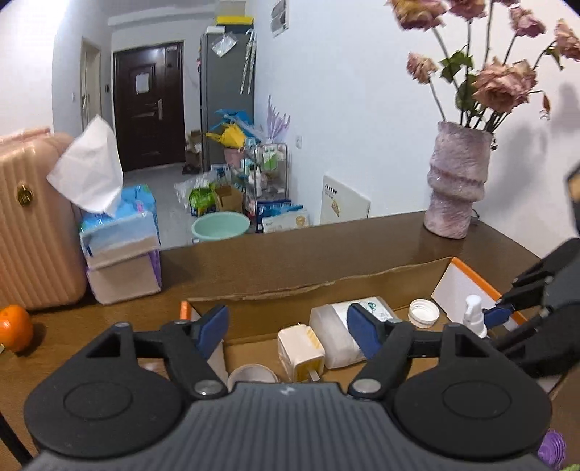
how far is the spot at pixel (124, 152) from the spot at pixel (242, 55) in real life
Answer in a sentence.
The straight-line distance between the spot at pixel (242, 55) and the spot at pixel (124, 152) is 2.65 metres.
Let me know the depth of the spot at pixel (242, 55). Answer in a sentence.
From where the picture was taken, the spot at pixel (242, 55) is about 2.25 metres away.
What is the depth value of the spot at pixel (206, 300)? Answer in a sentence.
Relative to the camera, the spot at pixel (206, 300) sits at a depth of 0.24 metres.
